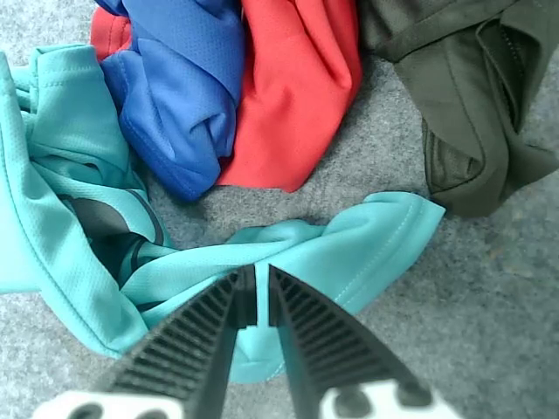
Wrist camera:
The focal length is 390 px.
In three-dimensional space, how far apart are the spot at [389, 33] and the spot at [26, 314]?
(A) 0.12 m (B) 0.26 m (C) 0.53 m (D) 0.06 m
(B) 0.26 m

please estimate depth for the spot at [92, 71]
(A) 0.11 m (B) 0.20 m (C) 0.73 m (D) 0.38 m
(B) 0.20 m

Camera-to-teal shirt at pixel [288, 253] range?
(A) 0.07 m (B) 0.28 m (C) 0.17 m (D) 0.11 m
(C) 0.17 m

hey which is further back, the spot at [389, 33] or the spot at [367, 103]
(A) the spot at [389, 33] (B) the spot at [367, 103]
(B) the spot at [367, 103]

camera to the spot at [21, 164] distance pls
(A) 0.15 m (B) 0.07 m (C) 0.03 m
(A) 0.15 m

